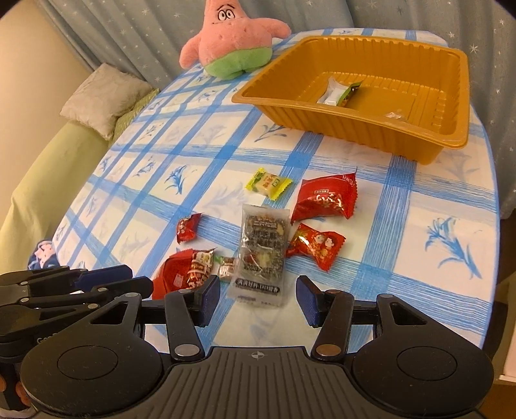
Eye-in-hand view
Where the yellow-green candy at (269, 184) is the reference, is the small red candy at (188, 227) right or left of it in the photo?
A) left B) right

A)

Up or down: where is the white-green packet in the image relative to the small red candy at (188, 227)?
A) down B) up

B)

Looking at the frame, which way is the orange tray at (322, 119) from the dark bar, up or down?
A) up B) down

A)

Taking the orange tray at (322, 119) as reference, does the small red candy at (188, 227) lie to the right or left of it in the picture?
A) right B) left

B)

is the small red candy at (188, 227) narrow enough for a gripper opening of 1 cm?
A) Yes B) No

B)

Quick one: the yellow-green candy at (269, 184) wider than 6 cm?
A) Yes B) No

B)

